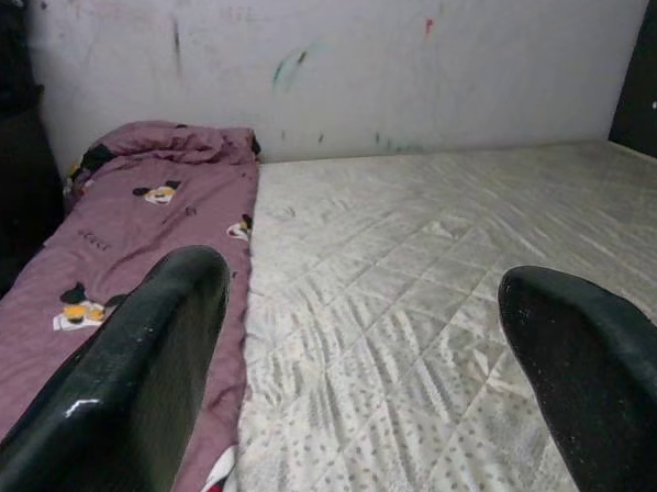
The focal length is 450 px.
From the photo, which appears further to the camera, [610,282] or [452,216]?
[452,216]

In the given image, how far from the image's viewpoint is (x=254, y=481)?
49.6cm

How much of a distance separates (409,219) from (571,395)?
0.996 metres

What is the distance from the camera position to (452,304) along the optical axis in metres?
0.759

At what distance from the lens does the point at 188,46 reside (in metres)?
1.264

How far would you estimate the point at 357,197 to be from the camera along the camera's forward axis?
3.856 feet

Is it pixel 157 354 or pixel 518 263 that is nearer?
pixel 157 354

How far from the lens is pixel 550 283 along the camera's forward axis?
8.7 centimetres

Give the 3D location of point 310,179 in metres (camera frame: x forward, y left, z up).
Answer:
(1.294, 0.054, 0.192)

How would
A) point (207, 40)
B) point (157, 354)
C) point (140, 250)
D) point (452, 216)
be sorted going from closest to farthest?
point (157, 354) < point (140, 250) < point (452, 216) < point (207, 40)

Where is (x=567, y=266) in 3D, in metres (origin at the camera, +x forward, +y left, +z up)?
(0.861, -0.467, -0.040)

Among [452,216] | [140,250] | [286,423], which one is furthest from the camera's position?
[452,216]

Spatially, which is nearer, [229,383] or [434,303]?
[229,383]

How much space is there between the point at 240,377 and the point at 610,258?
75.8 cm

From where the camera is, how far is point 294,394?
602mm

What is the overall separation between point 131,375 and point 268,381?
59.3cm

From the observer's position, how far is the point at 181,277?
0.274ft

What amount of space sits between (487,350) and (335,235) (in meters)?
0.437

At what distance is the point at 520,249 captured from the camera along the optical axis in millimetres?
920

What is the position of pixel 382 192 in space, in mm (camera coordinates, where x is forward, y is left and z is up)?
(1203, -145, 144)

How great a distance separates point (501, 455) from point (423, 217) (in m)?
0.632

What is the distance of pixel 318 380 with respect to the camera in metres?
0.623

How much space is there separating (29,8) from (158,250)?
2.615ft
